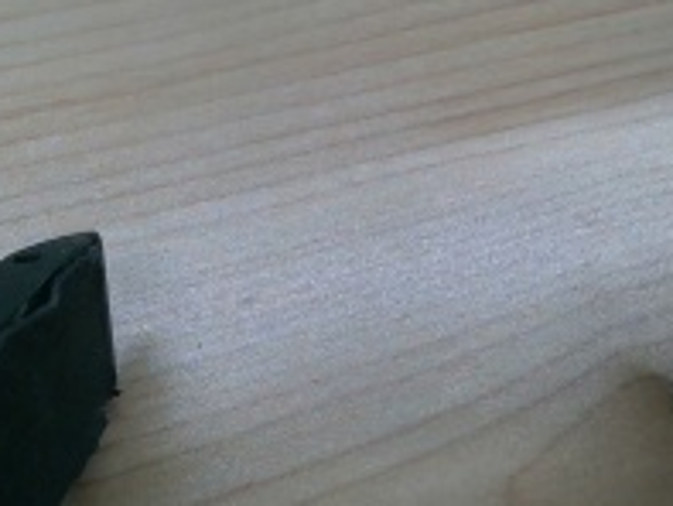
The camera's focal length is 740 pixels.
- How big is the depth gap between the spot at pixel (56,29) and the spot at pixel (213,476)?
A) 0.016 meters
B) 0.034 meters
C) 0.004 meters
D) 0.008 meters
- B
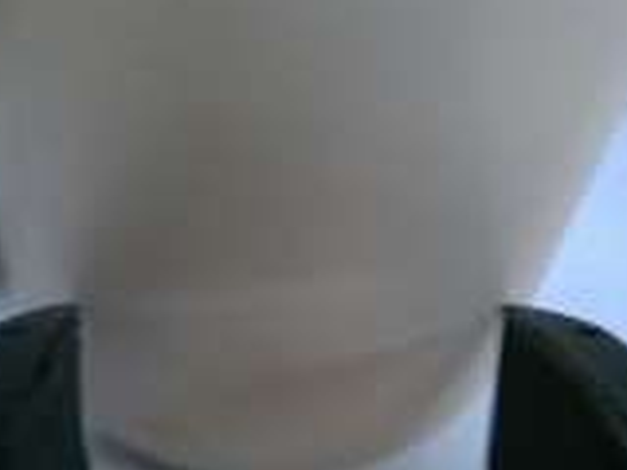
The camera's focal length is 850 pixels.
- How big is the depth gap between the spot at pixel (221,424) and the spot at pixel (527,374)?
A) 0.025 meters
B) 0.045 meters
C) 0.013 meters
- A
